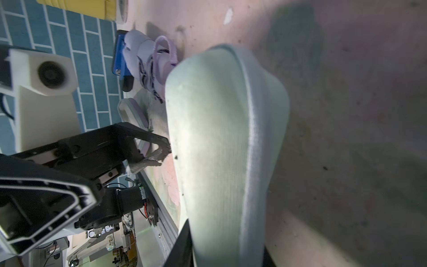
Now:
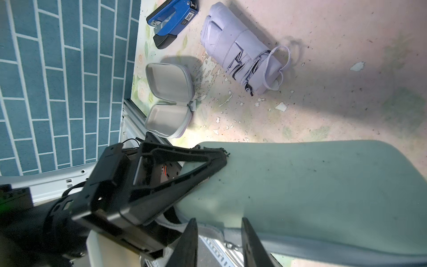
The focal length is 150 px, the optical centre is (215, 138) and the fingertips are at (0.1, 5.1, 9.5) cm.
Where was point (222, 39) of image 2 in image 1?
[131, 57]
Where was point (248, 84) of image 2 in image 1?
[155, 91]
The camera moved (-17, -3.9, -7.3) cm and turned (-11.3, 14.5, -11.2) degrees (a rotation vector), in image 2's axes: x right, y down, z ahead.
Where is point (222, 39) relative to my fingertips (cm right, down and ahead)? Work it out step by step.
In image 1: (131, 57)
Lens distortion: small
Corrected for the turn = (131, 57) rotated by (11.3, -14.5, 11.2) degrees = (79, -37)
Disparity in x = 79 - 222 = -143 px
Pixels from centre = 79 - 215 = -136 px
Depth = (focal length · move right - pixels from centre · move ahead) / disparity = (150 · (-17) - (-136) · (-7.3)) / (-143) = (-2550 - 992.8) / (-143) = -3542.8 / (-143) = 24.8 cm
Right of the camera ≈ 1.2 cm
Down from the camera ≈ -15.3 cm
From the fingertips = (right, down, depth) - fingertips = (1.2, -15.3, 24.8) - (0.1, 5.1, 9.5) = (1.1, -20.4, 15.3) cm
Between the fingers? no
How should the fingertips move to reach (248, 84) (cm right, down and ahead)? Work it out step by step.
In image 1: (155, 91)
Lens distortion: small
Corrected for the turn = (155, 91) rotated by (11.3, -14.5, 11.2) degrees = (112, 27)
Disparity in x = 112 - 248 = -136 px
Pixels from centre = 112 - 215 = -103 px
Depth = (focal length · move right - pixels from centre · move ahead) / disparity = (150 · (-17) - (-103) · (-7.3)) / (-136) = (-2550 - 751.9) / (-136) = -3301.9 / (-136) = 24.3 cm
Right of the camera ≈ 5.3 cm
Down from the camera ≈ -8.1 cm
From the fingertips = (right, down, depth) - fingertips = (5.3, -8.1, 24.3) - (0.1, 5.1, 9.5) = (5.2, -13.2, 14.8) cm
Between the fingers? no
